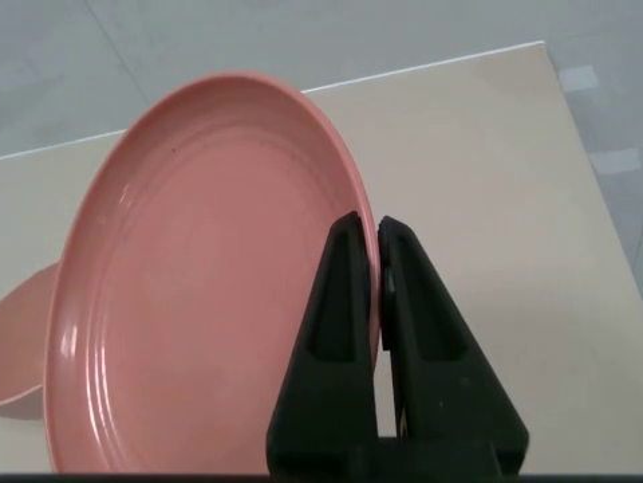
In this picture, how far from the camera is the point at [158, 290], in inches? 6.9 inches.
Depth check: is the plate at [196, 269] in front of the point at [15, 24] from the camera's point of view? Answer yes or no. Yes.
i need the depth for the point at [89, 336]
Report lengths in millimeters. 185 millimeters.
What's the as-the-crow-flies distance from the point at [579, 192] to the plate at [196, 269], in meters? 0.304 meters.
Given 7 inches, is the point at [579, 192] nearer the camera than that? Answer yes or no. No.
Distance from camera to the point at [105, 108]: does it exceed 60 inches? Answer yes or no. No.
